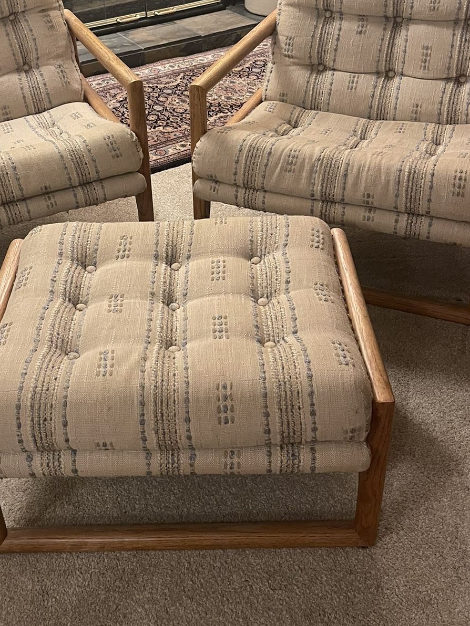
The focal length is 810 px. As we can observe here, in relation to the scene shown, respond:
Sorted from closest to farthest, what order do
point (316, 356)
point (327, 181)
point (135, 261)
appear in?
point (316, 356)
point (135, 261)
point (327, 181)

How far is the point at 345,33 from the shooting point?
227 centimetres

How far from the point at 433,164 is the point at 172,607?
1136 millimetres

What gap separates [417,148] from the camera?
2.03 meters

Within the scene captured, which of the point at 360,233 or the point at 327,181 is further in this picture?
the point at 360,233

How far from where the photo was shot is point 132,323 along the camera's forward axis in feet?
4.81

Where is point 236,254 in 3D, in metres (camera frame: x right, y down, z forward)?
(0.00, -0.12, 1.66)

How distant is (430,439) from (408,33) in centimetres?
113

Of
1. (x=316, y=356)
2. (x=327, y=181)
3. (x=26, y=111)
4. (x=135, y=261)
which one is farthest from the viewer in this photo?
(x=26, y=111)

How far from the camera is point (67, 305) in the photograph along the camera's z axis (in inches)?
60.2

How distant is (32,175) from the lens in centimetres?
199

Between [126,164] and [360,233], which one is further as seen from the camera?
[360,233]

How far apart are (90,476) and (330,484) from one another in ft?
1.70

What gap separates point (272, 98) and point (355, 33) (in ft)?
0.96

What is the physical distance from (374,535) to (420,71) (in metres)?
1.30

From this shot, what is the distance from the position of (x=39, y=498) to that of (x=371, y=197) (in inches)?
40.0

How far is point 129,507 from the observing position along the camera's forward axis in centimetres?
162

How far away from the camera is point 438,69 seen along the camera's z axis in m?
2.21

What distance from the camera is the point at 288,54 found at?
232 centimetres

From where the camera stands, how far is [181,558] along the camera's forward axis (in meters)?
1.52

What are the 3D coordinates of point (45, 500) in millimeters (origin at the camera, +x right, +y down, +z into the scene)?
(-382, 377, 1635)

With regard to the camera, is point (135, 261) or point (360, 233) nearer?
point (135, 261)

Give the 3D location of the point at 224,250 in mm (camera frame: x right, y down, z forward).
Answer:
(-23, -129, 1665)
